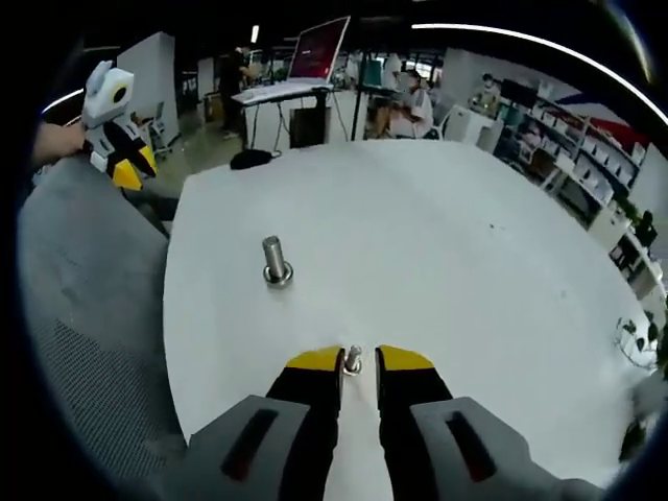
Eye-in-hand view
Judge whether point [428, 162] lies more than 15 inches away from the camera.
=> Yes.
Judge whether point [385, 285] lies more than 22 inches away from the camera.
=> No.
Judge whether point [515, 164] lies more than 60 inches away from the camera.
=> Yes.
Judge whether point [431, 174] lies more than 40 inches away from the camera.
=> No.
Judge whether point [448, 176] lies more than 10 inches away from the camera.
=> Yes.
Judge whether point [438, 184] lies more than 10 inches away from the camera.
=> Yes.
